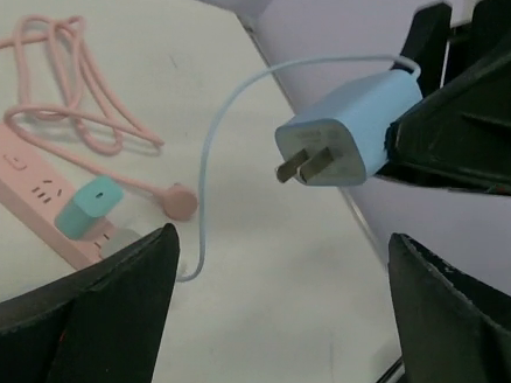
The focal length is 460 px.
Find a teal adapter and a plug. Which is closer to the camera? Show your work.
Teal adapter: at (89, 204), depth ≈ 36.8 cm
Plug: at (340, 143), depth ≈ 15.8 cm
Depths: 15.8 < 36.8
Closer to the camera: plug
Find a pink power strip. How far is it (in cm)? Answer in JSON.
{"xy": [16, 174], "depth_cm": 38.2}
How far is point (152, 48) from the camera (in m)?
0.654
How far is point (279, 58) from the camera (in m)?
0.960
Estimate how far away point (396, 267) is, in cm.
13.7
